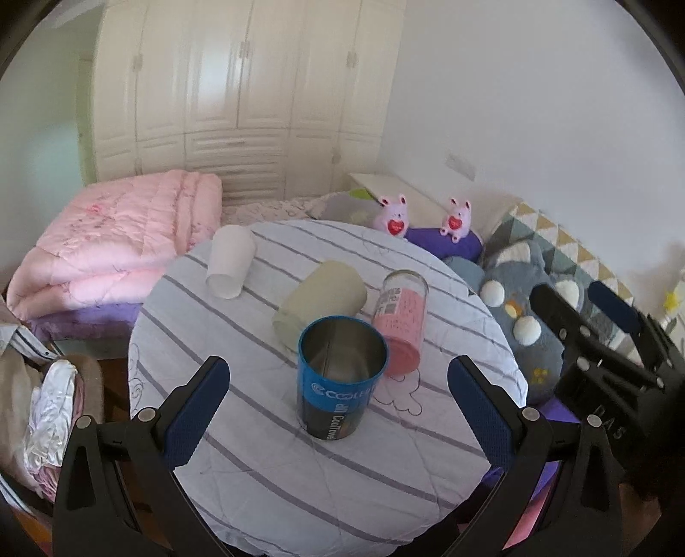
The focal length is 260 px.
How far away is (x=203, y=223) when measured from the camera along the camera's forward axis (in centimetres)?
96.8

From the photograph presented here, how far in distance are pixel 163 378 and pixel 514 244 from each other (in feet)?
3.546

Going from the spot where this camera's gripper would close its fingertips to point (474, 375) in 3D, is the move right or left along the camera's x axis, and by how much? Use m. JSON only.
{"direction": "right", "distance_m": 0.052}

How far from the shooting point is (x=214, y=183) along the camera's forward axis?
1.302 m

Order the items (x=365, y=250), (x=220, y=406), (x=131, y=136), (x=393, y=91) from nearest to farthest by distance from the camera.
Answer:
(x=220, y=406) < (x=365, y=250) < (x=131, y=136) < (x=393, y=91)

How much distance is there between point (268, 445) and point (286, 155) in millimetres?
2024

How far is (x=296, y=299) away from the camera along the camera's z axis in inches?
11.36

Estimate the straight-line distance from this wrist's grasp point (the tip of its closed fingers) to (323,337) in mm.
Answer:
80

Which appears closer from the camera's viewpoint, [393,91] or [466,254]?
[466,254]

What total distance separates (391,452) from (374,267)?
0.312 m

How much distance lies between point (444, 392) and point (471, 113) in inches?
59.92

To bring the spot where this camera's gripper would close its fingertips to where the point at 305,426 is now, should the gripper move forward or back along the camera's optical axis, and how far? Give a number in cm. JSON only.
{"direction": "forward", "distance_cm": 9.0}

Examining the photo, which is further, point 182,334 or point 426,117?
point 426,117

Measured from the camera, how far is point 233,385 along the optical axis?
0.249 meters

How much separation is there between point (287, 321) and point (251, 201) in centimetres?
194.6

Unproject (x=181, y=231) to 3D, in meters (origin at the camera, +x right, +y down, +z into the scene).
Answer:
(-0.579, -0.189, 0.850)

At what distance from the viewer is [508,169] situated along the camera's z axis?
1.014m

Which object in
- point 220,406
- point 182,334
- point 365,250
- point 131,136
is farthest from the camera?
point 131,136

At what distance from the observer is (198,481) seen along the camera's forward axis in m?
0.159

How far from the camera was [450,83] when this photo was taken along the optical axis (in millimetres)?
1191

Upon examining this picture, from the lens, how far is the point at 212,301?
1.110ft

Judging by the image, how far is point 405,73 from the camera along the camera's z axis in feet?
4.989

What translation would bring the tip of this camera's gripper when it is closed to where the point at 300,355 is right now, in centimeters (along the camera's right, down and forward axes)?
(-2.5, 1.5, 4.3)

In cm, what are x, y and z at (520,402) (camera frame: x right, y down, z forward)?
(25.6, 16.8, 27.3)

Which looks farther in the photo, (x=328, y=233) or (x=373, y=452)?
(x=328, y=233)

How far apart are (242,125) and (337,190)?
984 mm

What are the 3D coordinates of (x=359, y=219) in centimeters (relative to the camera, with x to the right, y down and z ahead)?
(11.2, -30.8, 127.3)
